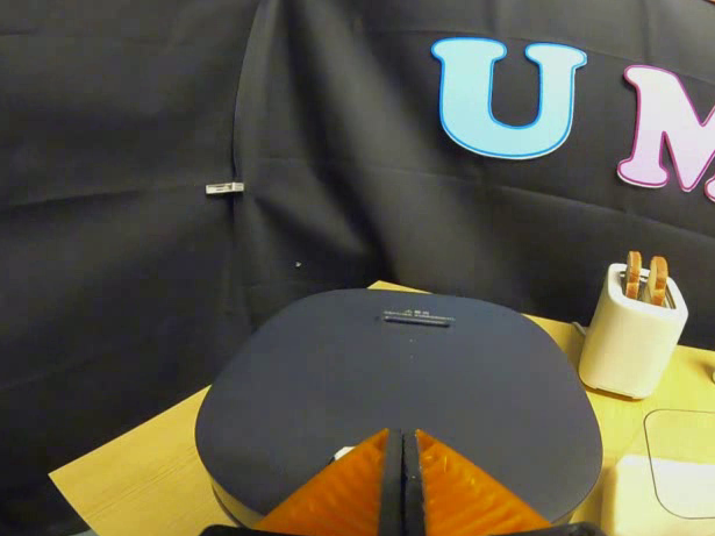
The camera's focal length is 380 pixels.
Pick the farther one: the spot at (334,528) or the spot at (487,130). the spot at (487,130)
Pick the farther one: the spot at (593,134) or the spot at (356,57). the spot at (356,57)
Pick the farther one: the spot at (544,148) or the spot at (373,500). the spot at (544,148)
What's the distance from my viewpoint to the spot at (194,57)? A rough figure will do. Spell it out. twenty-seven inches
